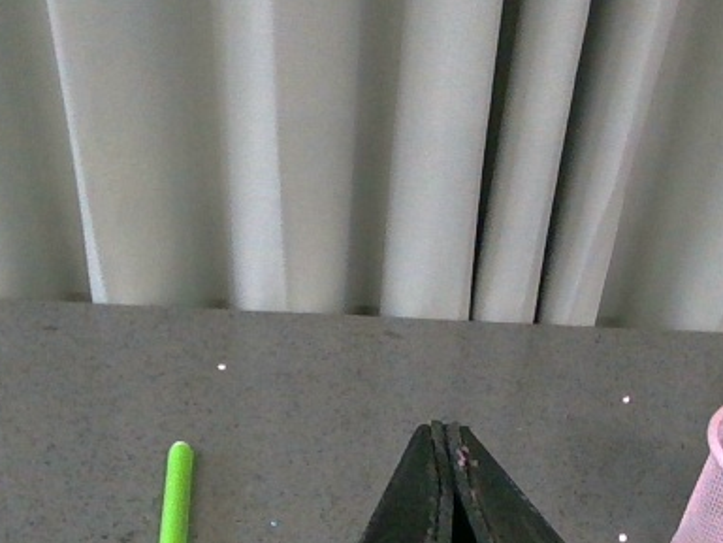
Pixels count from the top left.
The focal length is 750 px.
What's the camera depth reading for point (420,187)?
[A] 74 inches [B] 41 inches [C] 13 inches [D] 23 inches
[D]
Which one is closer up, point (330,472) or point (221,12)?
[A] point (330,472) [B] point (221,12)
[A]
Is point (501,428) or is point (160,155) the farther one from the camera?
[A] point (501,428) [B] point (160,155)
[B]
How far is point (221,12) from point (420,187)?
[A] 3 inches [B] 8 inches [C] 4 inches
[B]
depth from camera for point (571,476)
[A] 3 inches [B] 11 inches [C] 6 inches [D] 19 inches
[D]
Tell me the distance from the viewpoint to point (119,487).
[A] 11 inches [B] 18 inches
[B]
